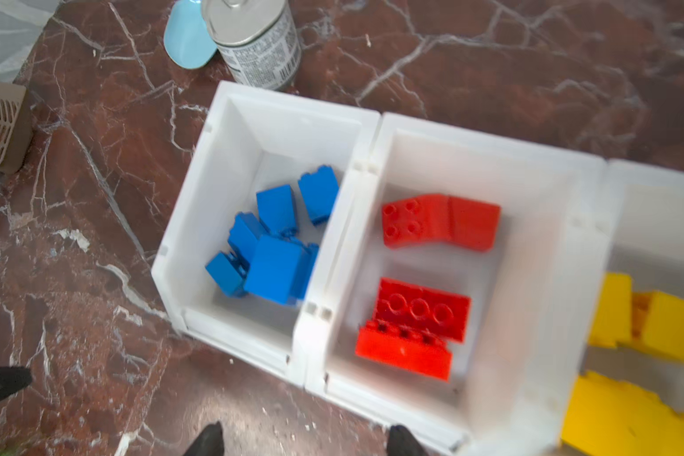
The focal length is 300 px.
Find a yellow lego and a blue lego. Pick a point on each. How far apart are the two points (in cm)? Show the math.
Yellow lego: pixel (611, 323), depth ≈ 18.3 cm
Blue lego: pixel (275, 200), depth ≈ 26.3 cm
Difference across the image ≈ 23.0 cm
Depth difference = 26.3 - 18.3 = 8.0 cm
Distance = sqrt(difference across the image^2 + depth difference^2) = sqrt(23.0^2 + 8.0^2) = 24.4 cm
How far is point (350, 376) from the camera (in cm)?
21.0
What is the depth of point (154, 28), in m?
0.346
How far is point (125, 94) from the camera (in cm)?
34.2
